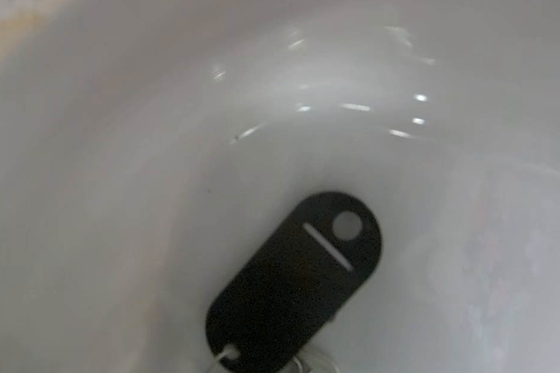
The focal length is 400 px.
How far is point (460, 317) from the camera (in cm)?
9.6
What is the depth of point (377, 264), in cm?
9.5
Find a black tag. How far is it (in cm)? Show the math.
Location: (318, 257)
Edges: (256, 252), (331, 318)
Size in pixels = √((331 − 256)² + (318 − 252)²) = 100 px
True size ≈ 2.4 cm
Depth = focal length × true size ÷ size in pixels = 400 × 2.4 ÷ 100 = 9.6 cm
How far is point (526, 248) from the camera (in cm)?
9.0
